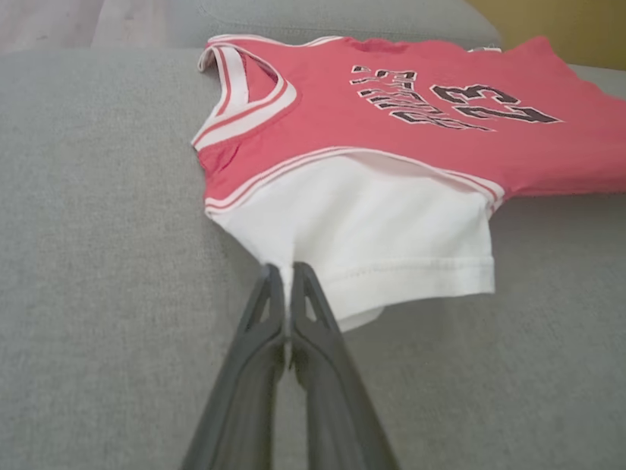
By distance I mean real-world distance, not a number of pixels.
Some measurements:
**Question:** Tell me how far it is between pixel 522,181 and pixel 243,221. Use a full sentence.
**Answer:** The vector from pixel 522,181 to pixel 243,221 has a length of 18 cm.

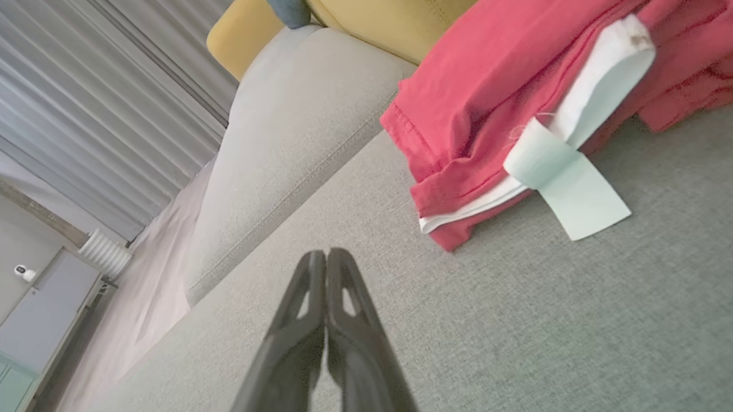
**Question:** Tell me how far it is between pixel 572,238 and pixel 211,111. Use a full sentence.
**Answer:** The vector from pixel 572,238 to pixel 211,111 has a length of 383 cm.

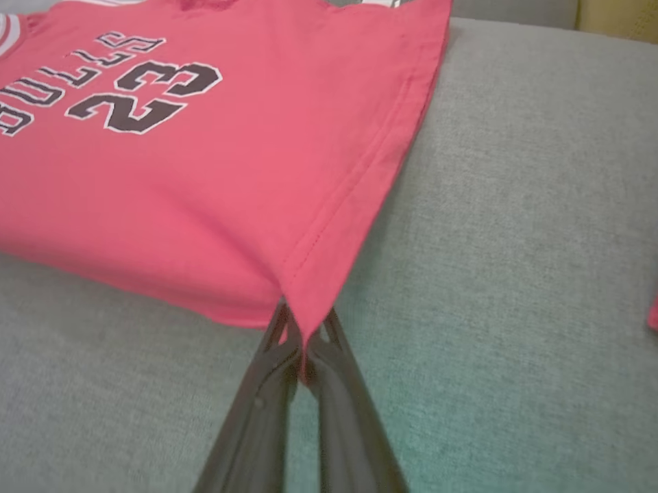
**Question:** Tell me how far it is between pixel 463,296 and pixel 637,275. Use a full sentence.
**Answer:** The vector from pixel 463,296 to pixel 637,275 has a length of 8 cm.

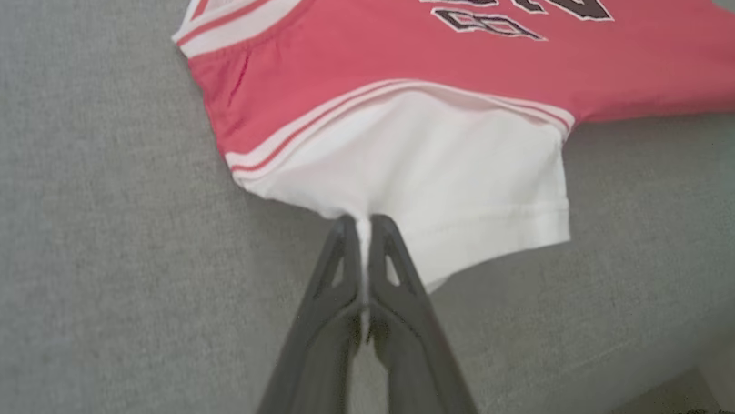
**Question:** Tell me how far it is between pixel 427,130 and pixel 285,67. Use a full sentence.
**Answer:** The vector from pixel 427,130 to pixel 285,67 has a length of 9 cm.

